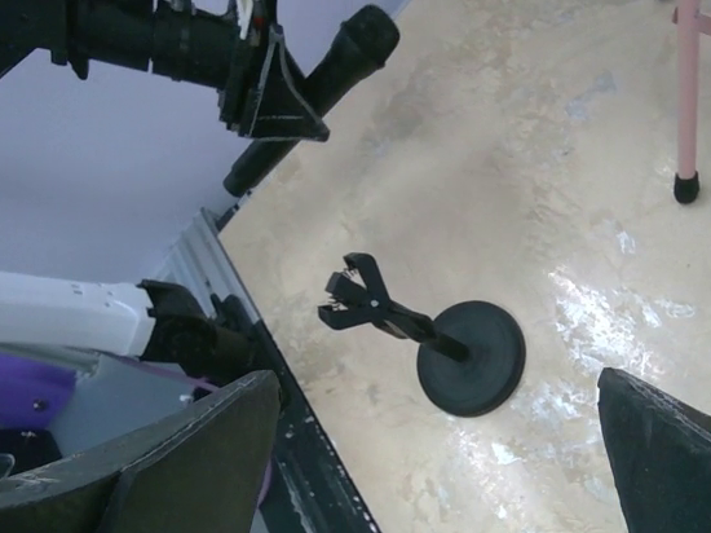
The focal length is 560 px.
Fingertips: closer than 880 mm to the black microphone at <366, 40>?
Yes.
